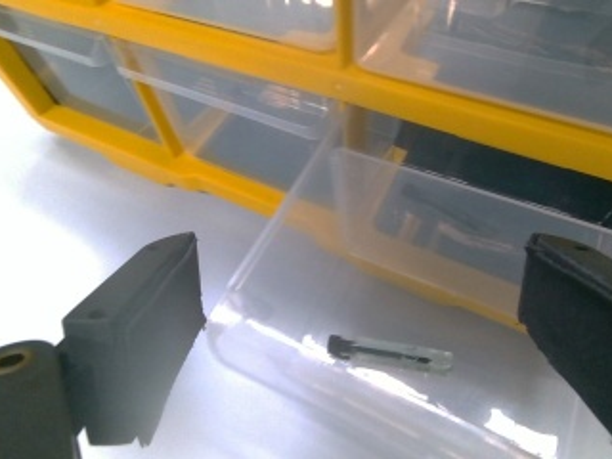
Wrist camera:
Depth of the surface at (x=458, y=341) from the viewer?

20.2 cm

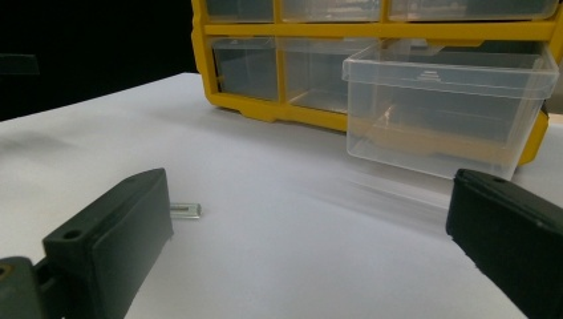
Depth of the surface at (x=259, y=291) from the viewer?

16.6 cm

